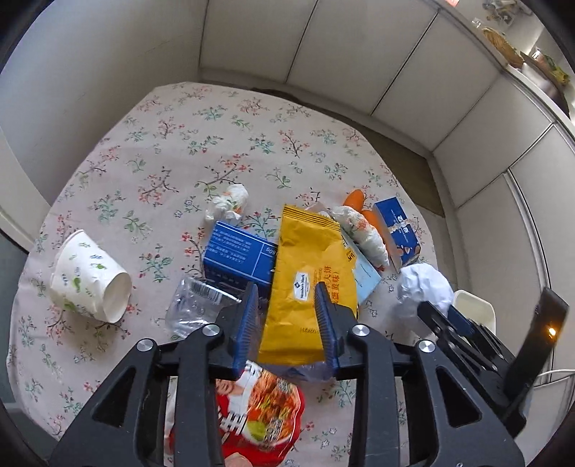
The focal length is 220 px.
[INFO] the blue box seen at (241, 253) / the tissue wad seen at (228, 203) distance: 2.9 inches
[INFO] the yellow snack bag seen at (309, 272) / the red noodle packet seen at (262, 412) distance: 4.5 inches
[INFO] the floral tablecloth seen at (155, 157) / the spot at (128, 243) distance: 4.9 inches
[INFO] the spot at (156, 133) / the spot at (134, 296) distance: 9.4 inches
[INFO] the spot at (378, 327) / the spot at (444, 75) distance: 38.7 inches
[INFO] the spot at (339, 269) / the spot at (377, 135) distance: 38.1 inches
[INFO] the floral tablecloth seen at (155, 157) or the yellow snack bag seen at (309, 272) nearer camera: The yellow snack bag
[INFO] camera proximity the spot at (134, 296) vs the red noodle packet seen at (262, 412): The red noodle packet seen at (262, 412)
